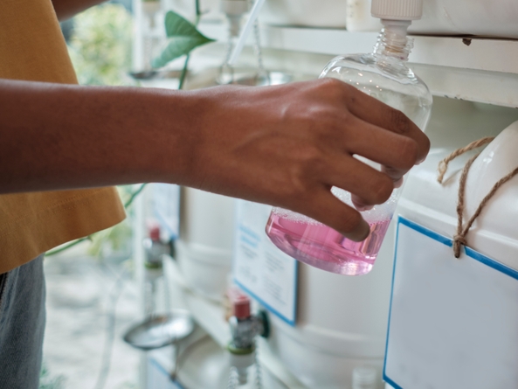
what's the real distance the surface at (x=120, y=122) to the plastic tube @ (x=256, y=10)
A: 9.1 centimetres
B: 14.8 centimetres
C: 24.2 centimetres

C

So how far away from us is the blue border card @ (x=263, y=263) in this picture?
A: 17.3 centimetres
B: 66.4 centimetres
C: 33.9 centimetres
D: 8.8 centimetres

B

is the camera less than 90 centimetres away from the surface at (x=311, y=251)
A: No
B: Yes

B

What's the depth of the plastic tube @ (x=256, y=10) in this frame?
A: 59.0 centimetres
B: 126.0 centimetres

A

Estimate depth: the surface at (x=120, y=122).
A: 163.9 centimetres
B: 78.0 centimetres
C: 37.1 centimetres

C

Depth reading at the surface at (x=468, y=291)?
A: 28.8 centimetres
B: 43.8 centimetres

B

